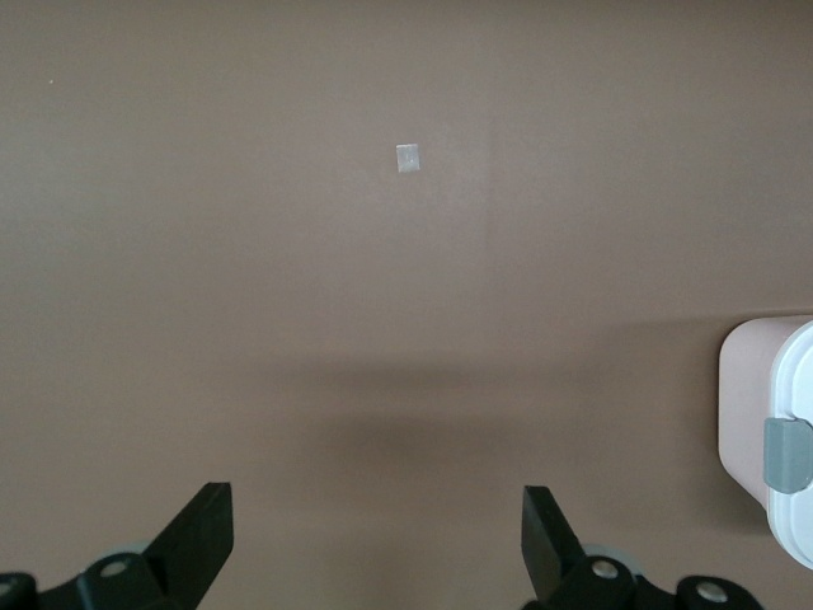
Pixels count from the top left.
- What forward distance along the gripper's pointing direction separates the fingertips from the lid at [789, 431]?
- 253 mm or so.
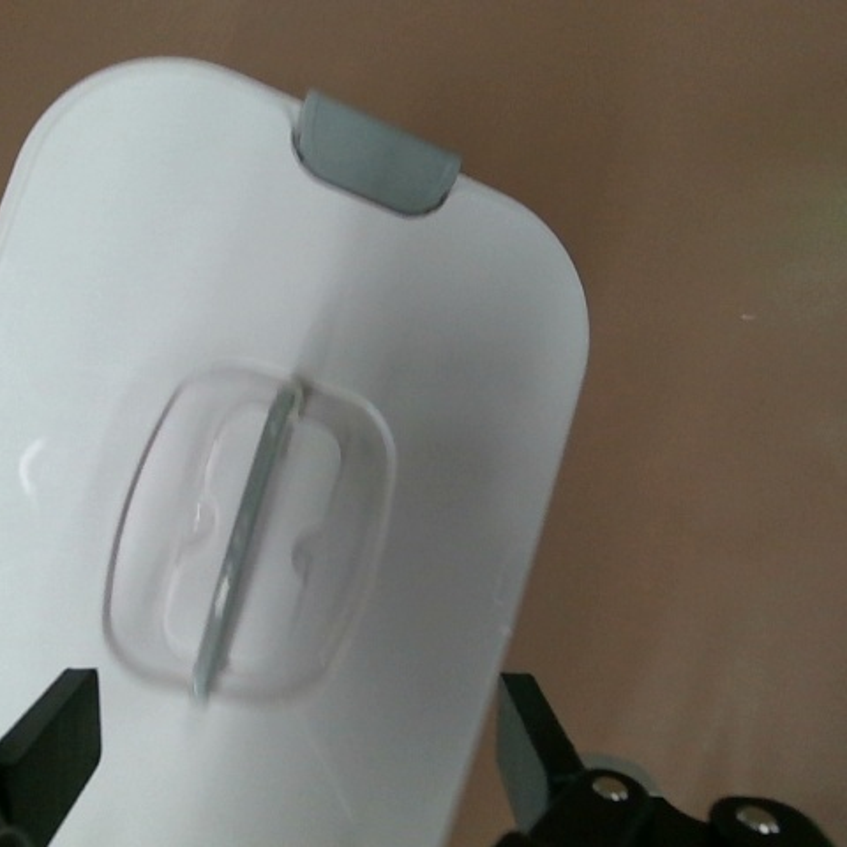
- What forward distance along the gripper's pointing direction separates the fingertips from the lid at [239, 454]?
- 103 mm or so.
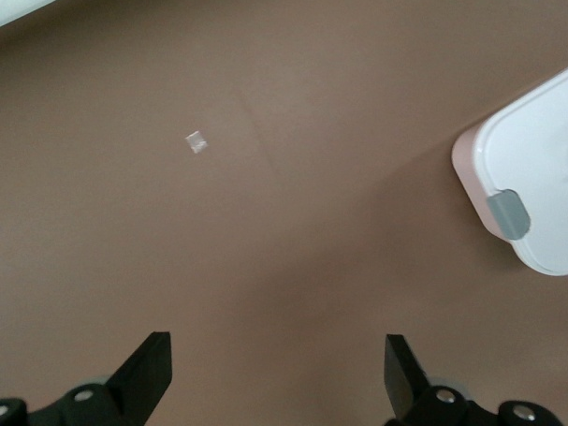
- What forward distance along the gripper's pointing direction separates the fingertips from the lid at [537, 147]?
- 295 mm or so.
